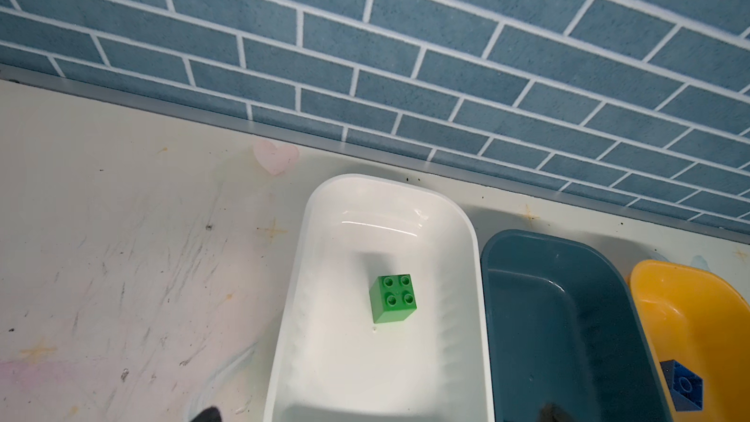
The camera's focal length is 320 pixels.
In a horizontally flipped print of this photo, which half, right or left, should you tell a friend to check for the blue block at pixel (686, 385)?
Left.
In which direction, right or left, would the blue block at pixel (686, 385) travel across the frame if it were brought toward the middle?
Left.
